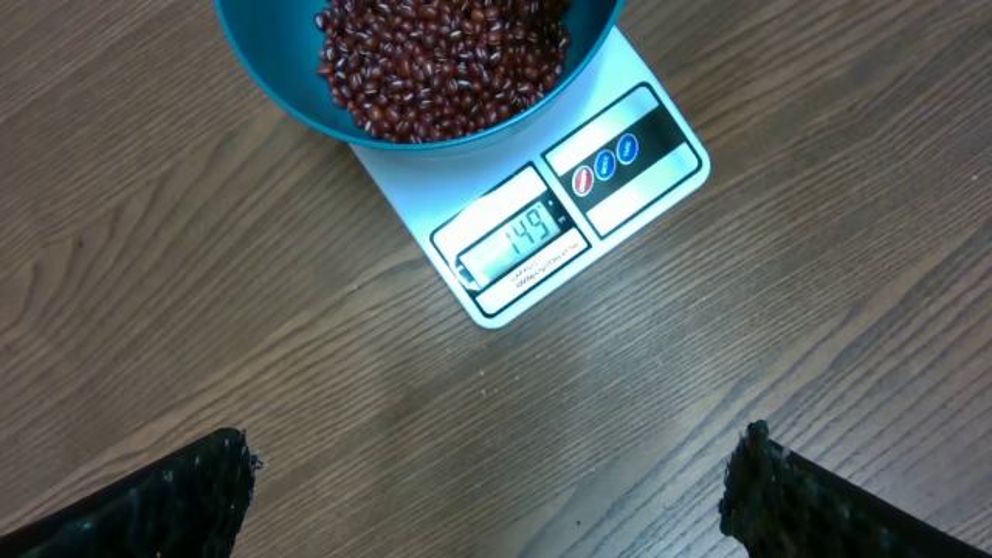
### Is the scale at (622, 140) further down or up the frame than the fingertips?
Up

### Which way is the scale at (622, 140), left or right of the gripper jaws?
Right

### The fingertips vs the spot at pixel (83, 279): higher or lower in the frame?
Lower

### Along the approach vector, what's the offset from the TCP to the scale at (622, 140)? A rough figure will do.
Approximately 0.20 m

